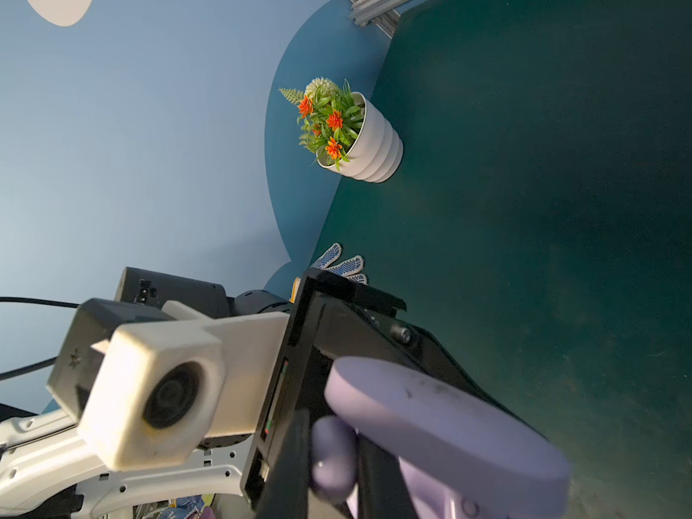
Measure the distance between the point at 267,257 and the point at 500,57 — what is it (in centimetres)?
54.6

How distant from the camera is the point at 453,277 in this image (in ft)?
1.53

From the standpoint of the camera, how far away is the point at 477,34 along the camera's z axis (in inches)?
21.21

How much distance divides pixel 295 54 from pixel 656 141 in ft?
1.91

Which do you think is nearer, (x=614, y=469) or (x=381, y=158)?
(x=614, y=469)

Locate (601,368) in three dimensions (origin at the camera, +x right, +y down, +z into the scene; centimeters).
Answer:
(23.1, 9.2, 33.4)

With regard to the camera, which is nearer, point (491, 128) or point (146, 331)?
point (146, 331)

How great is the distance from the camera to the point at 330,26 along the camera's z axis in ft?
2.20

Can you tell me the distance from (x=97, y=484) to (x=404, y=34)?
2.719ft

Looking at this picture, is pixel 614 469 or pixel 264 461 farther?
pixel 614 469

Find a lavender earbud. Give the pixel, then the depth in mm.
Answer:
(334,464), 79 mm

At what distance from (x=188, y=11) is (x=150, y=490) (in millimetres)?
657

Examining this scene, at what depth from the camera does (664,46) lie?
0.35 m

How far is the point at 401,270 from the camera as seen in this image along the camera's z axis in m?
0.54

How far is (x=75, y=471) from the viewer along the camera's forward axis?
271mm

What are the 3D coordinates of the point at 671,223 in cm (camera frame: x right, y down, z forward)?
(28.7, -3.1, 31.9)

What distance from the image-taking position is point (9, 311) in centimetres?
53.4

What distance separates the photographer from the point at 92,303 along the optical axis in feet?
0.36
